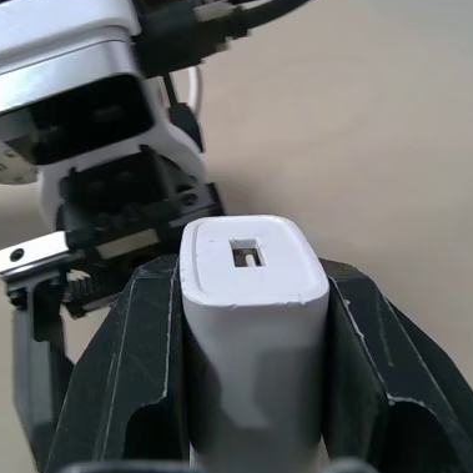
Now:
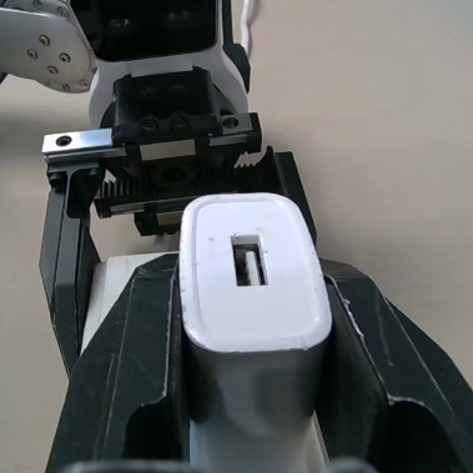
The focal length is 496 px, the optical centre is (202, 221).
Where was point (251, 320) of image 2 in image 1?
moved
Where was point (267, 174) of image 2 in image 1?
hidden
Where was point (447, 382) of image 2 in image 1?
on the gripper
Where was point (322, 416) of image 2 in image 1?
on the gripper
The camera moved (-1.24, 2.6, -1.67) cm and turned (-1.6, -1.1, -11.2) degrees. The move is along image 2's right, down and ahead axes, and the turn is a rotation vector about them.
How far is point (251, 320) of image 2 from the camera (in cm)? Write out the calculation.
In image 1: it moved, so can't triangulate
Estimated depth: about 7.0 cm
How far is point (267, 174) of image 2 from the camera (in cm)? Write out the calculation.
In image 1: hidden, so can't triangulate
Estimated depth: about 17.5 cm
